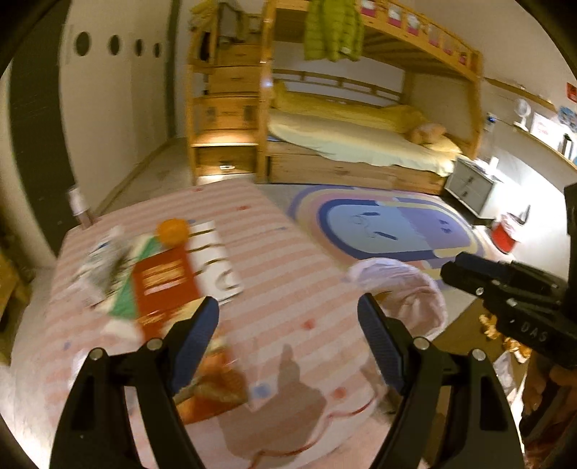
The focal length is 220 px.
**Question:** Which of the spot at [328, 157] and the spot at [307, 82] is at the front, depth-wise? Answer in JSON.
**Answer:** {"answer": "spot at [328, 157]"}

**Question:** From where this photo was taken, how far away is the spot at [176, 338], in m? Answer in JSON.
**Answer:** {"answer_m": 0.08}

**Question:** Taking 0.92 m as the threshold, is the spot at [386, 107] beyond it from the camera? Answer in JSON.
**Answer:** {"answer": true}

